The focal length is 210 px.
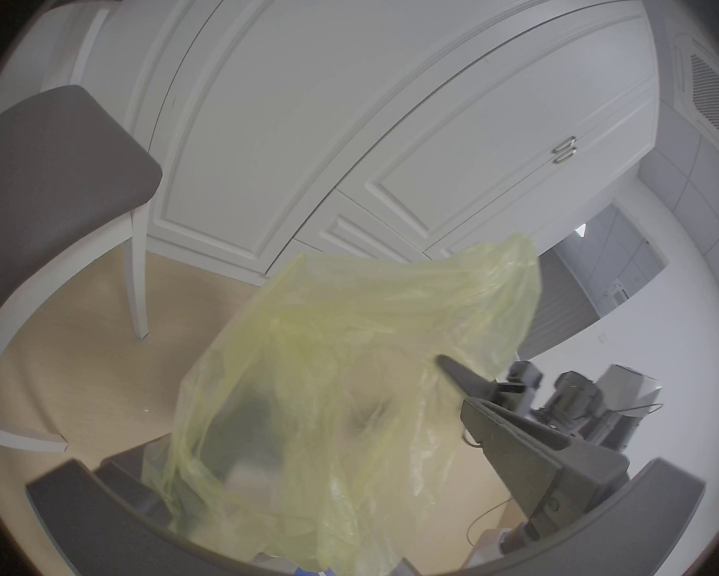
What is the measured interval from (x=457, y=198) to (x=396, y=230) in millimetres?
203

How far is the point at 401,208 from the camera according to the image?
56.0cm

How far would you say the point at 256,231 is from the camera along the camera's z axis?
1.706ft

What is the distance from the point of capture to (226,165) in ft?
1.196

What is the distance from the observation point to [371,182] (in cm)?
47.9

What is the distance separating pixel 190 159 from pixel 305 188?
25.8cm

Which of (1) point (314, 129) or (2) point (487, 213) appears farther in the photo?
(2) point (487, 213)

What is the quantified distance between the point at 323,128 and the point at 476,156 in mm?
378

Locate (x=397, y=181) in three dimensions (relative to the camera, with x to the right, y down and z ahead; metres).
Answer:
(0.092, -0.262, 0.487)

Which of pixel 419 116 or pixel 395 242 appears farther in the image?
pixel 395 242

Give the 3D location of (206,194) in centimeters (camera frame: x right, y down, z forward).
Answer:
(-34.5, -21.4, 40.1)

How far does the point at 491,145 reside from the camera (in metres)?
0.424

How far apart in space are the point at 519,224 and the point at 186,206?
106.4 cm

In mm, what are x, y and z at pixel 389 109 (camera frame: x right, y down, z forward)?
(56, -350, 344)

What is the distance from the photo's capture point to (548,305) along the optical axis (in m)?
4.397

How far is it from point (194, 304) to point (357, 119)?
0.614 metres

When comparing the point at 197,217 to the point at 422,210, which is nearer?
the point at 197,217

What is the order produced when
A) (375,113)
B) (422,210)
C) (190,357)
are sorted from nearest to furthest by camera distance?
(375,113) < (190,357) < (422,210)

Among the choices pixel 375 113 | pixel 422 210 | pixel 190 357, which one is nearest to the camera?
pixel 375 113

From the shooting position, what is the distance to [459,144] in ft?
1.380

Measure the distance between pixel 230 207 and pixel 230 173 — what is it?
0.297ft

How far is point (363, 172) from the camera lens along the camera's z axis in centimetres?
45.4

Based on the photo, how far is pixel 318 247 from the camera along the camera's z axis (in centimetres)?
61.4
